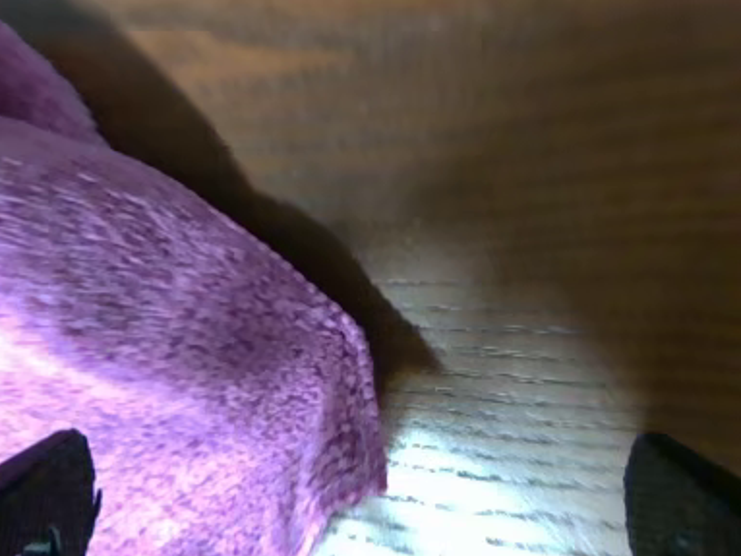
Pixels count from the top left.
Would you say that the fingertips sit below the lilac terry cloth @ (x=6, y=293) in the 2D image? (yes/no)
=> Yes.
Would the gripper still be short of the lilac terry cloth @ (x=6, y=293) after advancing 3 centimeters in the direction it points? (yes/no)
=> No
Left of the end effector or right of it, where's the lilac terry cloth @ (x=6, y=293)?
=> Left, judging by the image.
